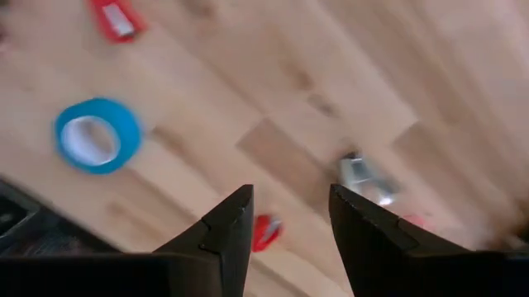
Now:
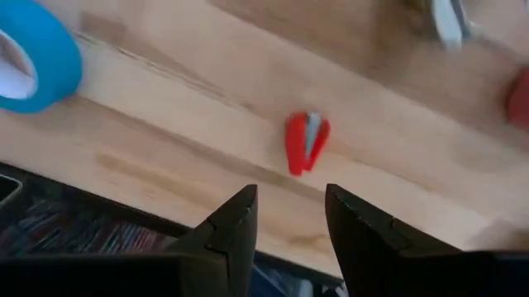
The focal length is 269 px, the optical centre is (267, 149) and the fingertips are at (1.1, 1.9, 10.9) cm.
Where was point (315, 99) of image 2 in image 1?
[277, 210]
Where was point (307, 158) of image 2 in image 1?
[263, 245]
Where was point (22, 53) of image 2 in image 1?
[114, 138]
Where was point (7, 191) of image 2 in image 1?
[19, 218]
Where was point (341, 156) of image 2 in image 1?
[280, 245]
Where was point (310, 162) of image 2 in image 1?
[264, 246]
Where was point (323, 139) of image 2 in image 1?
[276, 235]
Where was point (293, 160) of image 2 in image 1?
[254, 242]
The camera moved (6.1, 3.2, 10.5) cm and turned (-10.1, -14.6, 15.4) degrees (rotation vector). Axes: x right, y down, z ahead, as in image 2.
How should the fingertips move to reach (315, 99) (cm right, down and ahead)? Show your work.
Same point in image 1: (277, 210)
Lens distortion: small
Corrected for the turn = (277, 210) rotated by (10.1, 14.6, -15.4) degrees = (356, 149)
Parallax in y = 149 − 99 = 50 px
Pixels from centre = 149 − 149 = 0 px
Depth = (focal length × move down − pixels from centre × move ahead) ÷ parallax = (269 × 3.2 − 0 × 10.5) ÷ 50 = (860.8 − 0) ÷ 50 = 860.8 ÷ 50 = 17.2 cm
Right of the camera = (x − centre x) × depth ÷ focal length = (315 − 267) × 17.2 ÷ 269 = 3.1 cm
Down from the camera = (y − centre y) × depth ÷ focal length = (99 − 149) × 17.2 ÷ 269 = -3.2 cm
Offset = (right, down, depth) − fingertips = (3.1, -3.2, 17.2) − (1.1, 1.9, 10.9) = (2.0, -5.1, 6.3) cm
If I closed now, would that point be between the fingertips? no
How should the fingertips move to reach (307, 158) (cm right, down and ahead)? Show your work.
Same point in image 1: (263, 245)
Lens distortion: small
Corrected for the turn = (263, 245) rotated by (10.1, 14.6, -15.4) degrees = (350, 186)
Parallax in x = 350 − 307 = 43 px
Pixels from centre = 350 − 267 = 83 px
Depth = (focal length × move right − pixels from centre × move ahead) ÷ parallax = (269 × 6.1 − 83 × 10.5) ÷ 43 = (1640.9 − 871.5) ÷ 43 = 769.4 ÷ 43 = 17.9 cm
Right of the camera = (x − centre x) × depth ÷ focal length = (307 − 267) × 17.9 ÷ 269 = 2.7 cm
Down from the camera = (y − centre y) × depth ÷ focal length = (158 − 149) × 17.9 ÷ 269 = 0.6 cm
Offset = (right, down, depth) − fingertips = (2.7, 0.6, 17.9) − (1.1, 1.9, 10.9) = (1.6, -1.3, 7.0) cm
If I closed now, would that point be between the fingertips? no
